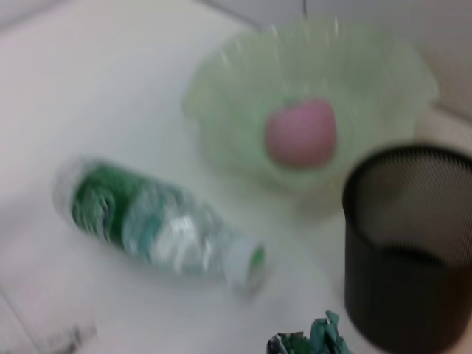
### As the camera sees it, how much left or right, up or down, and forward or back does the pale green fruit plate at 377,82 need to travel to get to the bottle at 151,217? Round it.
19cm left; 12cm down; 11cm back.

### Is the bottle too wide to fit in a gripper that opens to 10cm? (yes/no)
No.

